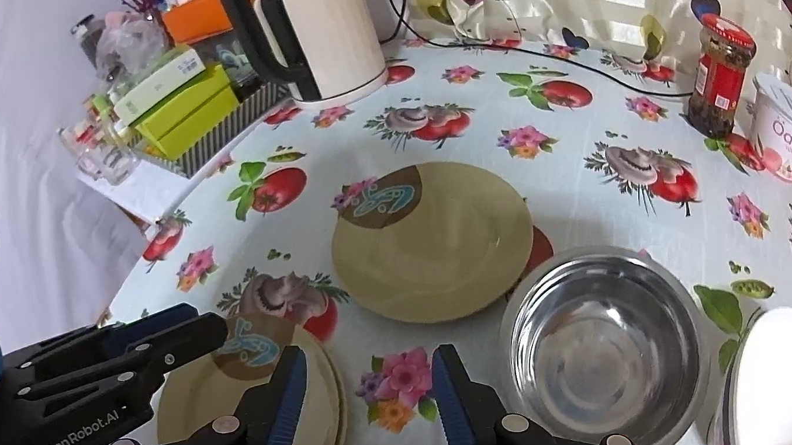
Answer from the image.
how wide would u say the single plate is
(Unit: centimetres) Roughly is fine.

15 centimetres

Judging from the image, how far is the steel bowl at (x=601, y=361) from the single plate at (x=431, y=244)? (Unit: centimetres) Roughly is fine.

15 centimetres

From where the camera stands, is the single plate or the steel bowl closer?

the steel bowl

